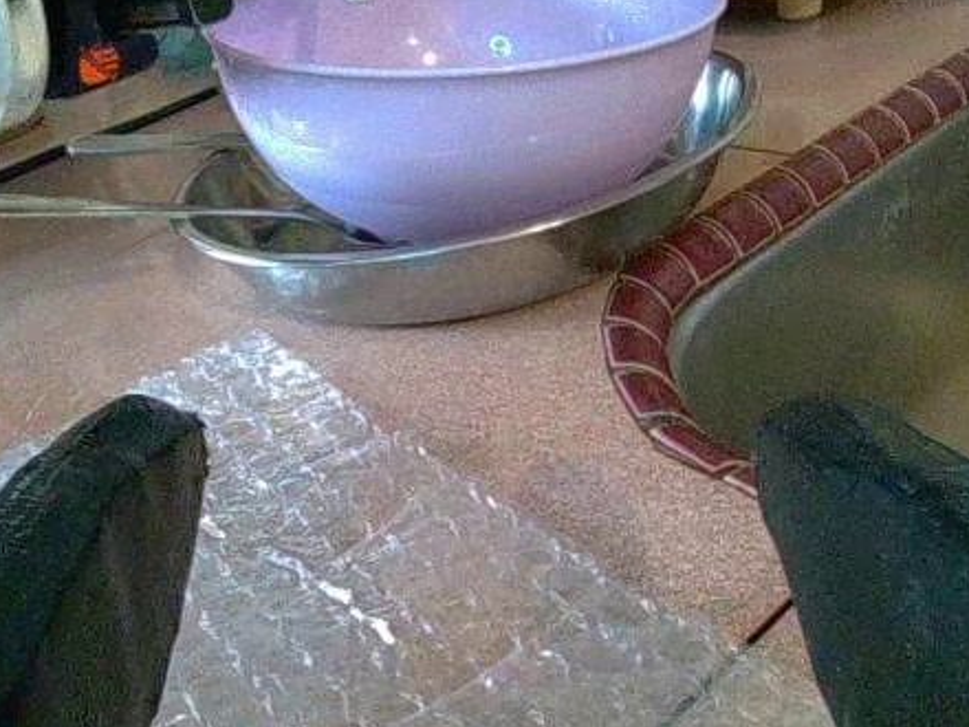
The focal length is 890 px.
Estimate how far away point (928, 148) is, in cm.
30.3
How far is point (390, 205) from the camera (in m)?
0.230
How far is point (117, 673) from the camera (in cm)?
7.2
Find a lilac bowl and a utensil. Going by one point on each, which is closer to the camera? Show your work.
Lilac bowl: pixel (505, 84), depth ≈ 19.6 cm
Utensil: pixel (309, 272), depth ≈ 23.3 cm
Compare the depths: 19.6 < 23.3
Closer to the camera: lilac bowl
